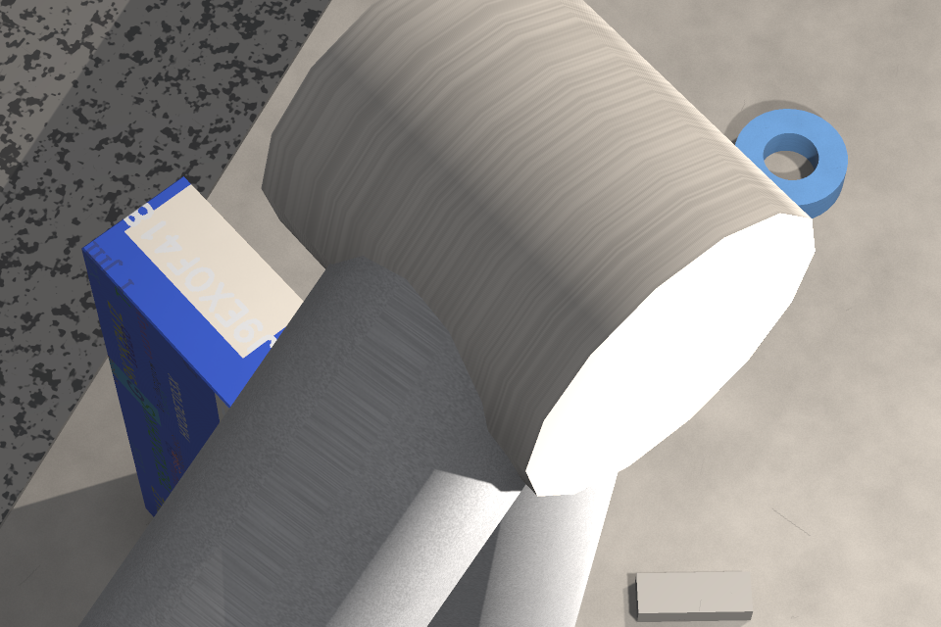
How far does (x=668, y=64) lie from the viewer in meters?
1.567

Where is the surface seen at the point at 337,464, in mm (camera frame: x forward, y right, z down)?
(704, -35, 40)

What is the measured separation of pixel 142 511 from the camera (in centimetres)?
142.5

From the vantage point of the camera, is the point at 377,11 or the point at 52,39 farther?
the point at 52,39

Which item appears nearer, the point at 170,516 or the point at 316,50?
the point at 170,516

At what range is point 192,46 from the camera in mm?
2493

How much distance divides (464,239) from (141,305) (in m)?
0.494

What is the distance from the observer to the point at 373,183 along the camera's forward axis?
0.708m

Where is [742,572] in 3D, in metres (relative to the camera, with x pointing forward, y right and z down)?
(1.397, 0.144, 0.137)

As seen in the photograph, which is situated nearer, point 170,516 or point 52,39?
point 170,516

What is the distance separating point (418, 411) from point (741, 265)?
95 mm

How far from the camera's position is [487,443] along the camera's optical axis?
2.333ft

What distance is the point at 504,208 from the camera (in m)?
0.690

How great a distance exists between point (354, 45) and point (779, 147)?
2.782 ft

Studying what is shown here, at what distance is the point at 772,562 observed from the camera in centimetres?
141.3

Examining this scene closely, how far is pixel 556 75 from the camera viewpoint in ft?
2.308

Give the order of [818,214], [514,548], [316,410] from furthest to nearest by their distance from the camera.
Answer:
1. [818,214]
2. [514,548]
3. [316,410]

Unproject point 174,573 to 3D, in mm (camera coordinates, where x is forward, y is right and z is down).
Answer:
(715, -80, 70)

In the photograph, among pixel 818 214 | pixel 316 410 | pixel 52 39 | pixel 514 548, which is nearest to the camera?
pixel 316 410

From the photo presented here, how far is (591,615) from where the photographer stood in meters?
1.398

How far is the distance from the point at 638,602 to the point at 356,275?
70.0 centimetres

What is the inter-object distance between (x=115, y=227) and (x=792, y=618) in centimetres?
44.1

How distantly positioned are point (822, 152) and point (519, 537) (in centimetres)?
74.0
